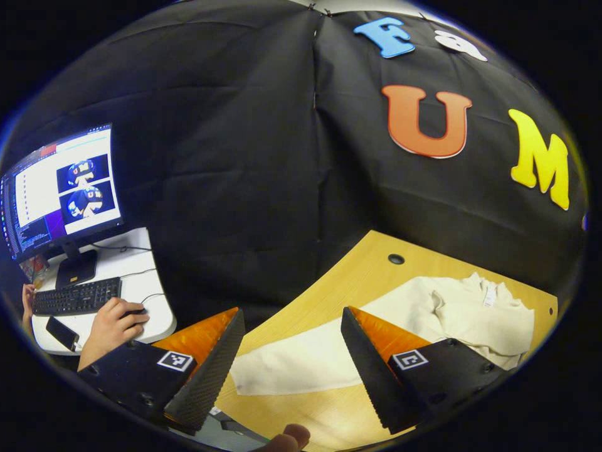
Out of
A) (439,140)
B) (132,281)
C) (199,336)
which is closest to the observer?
(199,336)

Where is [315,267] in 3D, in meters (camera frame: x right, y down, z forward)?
(0.074, 0.235, 0.975)

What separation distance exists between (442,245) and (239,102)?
0.880 m

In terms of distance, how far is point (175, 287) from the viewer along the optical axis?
0.732 meters

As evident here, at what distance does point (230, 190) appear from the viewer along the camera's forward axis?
65.2 centimetres

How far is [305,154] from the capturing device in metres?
0.717

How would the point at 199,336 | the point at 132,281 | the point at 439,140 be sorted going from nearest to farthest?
1. the point at 199,336
2. the point at 132,281
3. the point at 439,140

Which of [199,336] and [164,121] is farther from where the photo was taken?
[164,121]

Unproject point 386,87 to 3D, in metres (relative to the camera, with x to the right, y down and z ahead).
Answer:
(0.312, -0.566, 0.508)

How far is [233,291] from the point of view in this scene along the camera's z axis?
0.863 meters

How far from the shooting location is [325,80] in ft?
1.957

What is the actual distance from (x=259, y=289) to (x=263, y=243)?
0.927ft

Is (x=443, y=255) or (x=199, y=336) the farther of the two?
(x=443, y=255)

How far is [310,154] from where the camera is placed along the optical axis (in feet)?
2.384

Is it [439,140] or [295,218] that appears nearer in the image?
[439,140]

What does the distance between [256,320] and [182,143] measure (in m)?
1.029

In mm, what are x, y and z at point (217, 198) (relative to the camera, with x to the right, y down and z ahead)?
(-287, -110, 643)

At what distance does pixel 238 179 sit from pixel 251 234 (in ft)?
0.814

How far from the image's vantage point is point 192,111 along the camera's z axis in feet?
1.528

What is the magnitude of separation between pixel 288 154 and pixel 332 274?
498 mm

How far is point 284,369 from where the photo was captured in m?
0.229

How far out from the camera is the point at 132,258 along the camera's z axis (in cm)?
43.1

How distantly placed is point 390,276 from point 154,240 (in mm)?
791
